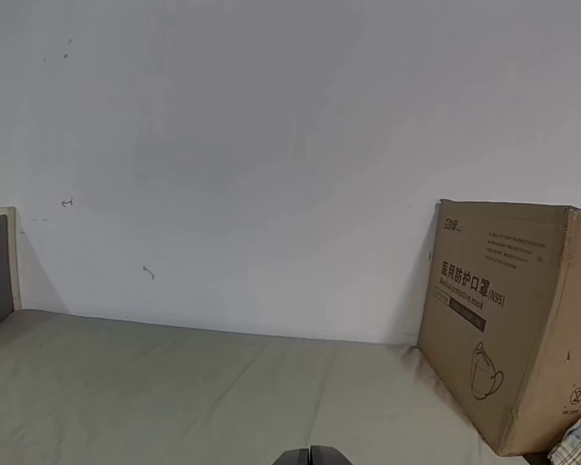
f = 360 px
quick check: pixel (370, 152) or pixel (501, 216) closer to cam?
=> Pixel (501, 216).
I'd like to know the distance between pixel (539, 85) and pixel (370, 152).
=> 0.72 m.
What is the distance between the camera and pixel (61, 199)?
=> 1.12 m.
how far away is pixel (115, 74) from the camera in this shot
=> 1.08 m.
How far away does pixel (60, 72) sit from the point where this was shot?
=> 1.08 m.
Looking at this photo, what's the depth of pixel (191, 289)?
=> 1.13 m.
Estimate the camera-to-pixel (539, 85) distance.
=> 1.04 m.
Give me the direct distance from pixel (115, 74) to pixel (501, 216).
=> 1.24 m.
